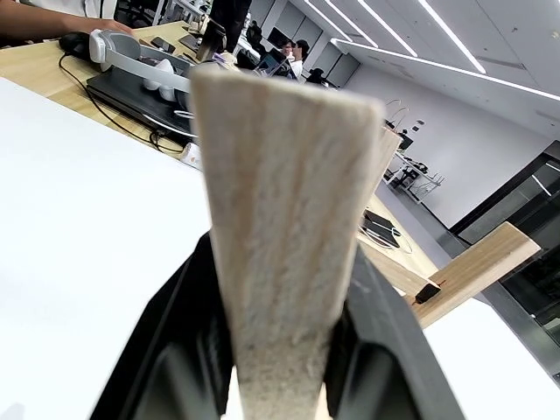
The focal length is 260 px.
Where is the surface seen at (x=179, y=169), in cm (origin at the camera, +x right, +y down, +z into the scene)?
(-16.0, -7.7, 42.9)

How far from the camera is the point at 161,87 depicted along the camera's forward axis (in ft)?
1.757

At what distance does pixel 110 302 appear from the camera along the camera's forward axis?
22.1 cm

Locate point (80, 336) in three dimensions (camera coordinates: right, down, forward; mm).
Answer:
(-143, 87, 192)

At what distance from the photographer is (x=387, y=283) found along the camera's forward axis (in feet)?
0.206

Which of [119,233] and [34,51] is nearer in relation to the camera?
[119,233]

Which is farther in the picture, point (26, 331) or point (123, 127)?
point (123, 127)

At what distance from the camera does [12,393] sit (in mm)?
150

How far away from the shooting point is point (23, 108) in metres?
0.324

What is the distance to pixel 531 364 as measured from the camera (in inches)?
28.51

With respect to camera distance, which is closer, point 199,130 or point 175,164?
point 199,130

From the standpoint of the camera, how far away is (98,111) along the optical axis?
43.2 centimetres

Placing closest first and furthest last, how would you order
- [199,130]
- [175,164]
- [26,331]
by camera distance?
[199,130], [26,331], [175,164]

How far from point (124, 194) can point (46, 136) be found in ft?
0.377

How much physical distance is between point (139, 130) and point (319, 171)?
1.653 feet

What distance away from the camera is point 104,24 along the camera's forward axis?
0.613 m

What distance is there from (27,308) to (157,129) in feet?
1.212

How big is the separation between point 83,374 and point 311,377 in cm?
18.9

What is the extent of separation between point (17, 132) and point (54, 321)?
9.35 inches

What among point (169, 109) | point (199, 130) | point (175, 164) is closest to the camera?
point (199, 130)

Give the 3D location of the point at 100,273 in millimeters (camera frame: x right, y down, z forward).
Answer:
(-156, 50, 234)

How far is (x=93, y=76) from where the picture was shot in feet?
1.664

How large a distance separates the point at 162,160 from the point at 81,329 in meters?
0.283
